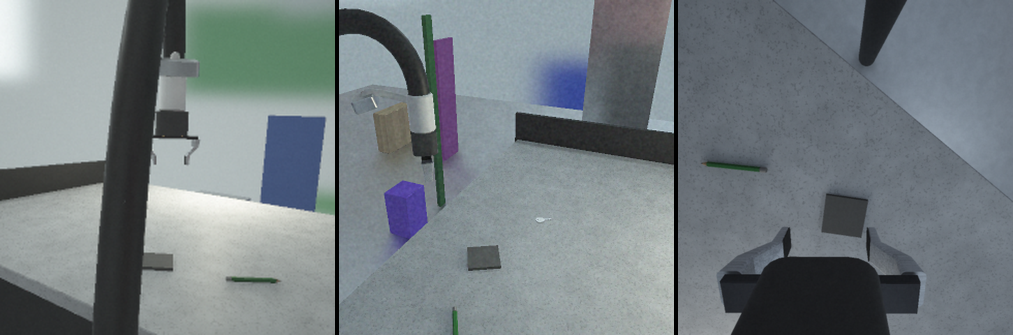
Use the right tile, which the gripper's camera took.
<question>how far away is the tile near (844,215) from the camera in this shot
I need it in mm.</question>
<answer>~429 millimeters</answer>
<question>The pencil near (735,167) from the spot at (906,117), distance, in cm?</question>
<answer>~31 centimeters</answer>
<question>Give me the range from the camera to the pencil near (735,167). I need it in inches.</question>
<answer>~16 inches</answer>
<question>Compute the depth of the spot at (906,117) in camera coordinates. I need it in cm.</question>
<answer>~38 centimeters</answer>
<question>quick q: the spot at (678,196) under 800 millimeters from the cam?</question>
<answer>yes</answer>
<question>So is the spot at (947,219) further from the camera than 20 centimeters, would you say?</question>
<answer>yes</answer>
